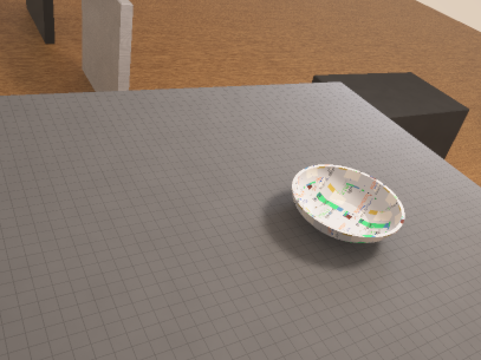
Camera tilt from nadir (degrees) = 56
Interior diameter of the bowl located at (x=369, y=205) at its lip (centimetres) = 16.6
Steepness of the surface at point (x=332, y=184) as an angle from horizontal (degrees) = 39
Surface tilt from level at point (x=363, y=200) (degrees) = 35
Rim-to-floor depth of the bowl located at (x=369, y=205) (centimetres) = 3.9
